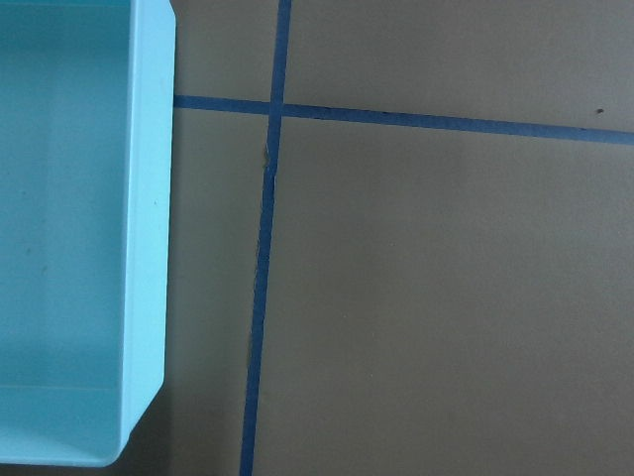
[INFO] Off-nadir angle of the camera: 1 degree
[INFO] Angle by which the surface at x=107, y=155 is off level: 1 degree
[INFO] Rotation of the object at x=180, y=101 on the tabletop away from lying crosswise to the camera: 4 degrees
